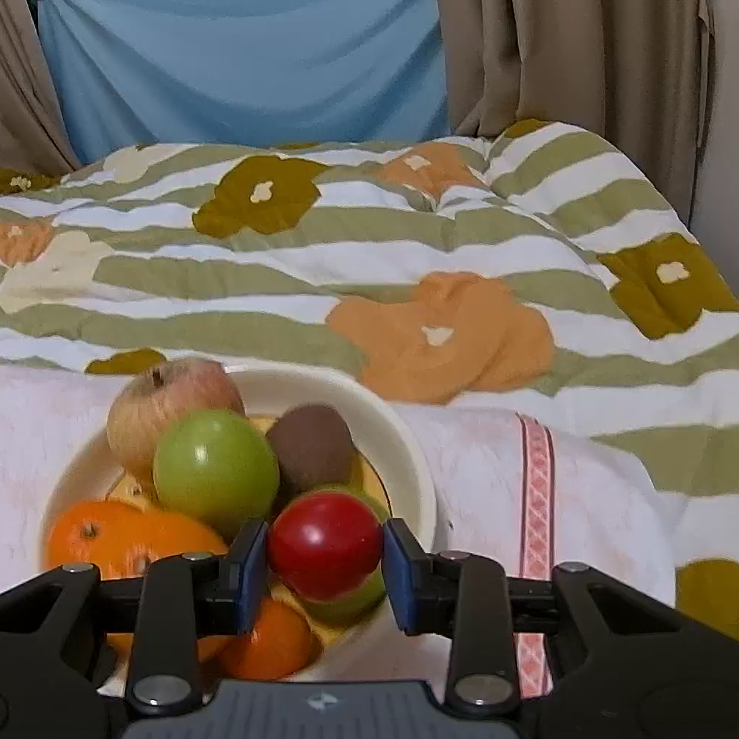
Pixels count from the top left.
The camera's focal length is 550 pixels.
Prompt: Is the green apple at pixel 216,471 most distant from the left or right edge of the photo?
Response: right

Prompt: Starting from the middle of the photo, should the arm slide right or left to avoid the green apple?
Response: right

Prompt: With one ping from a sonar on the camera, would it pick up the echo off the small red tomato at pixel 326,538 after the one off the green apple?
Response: no

